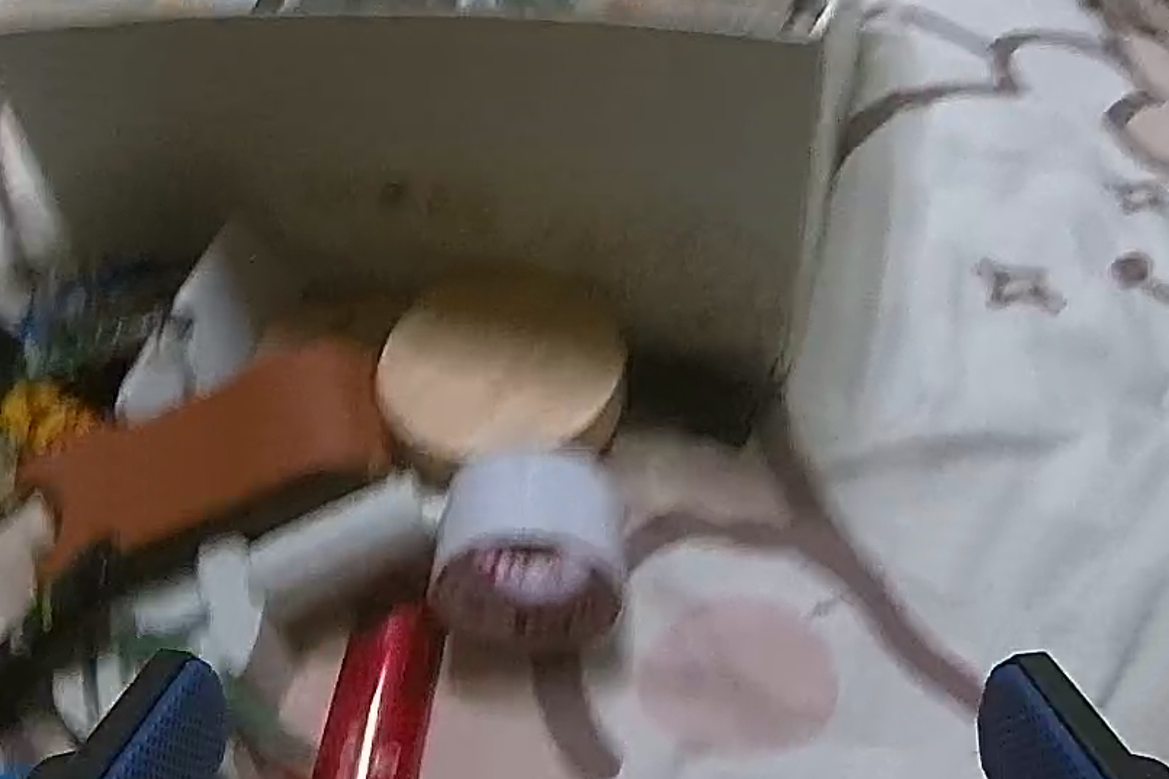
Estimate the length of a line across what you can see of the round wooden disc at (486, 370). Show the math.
Physical size: about 6.9 cm
Opposite edges: (376, 390), (625, 346)
Size in pixels = sqrt((625 - 376)^2 + (390 - 346)^2) = 253 px
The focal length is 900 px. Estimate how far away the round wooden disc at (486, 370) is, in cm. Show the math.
Depth = focal length * physical size / size in pixels = 900 * 6.9 / 253 = 24.5 cm
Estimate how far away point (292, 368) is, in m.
0.23
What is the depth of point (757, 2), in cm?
22.8
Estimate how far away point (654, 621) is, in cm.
21.3
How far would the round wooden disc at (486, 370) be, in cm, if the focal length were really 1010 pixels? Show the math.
Depth = focal length * physical size / size in pixels = 1010 * 6.9 / 253 = 27.5 cm
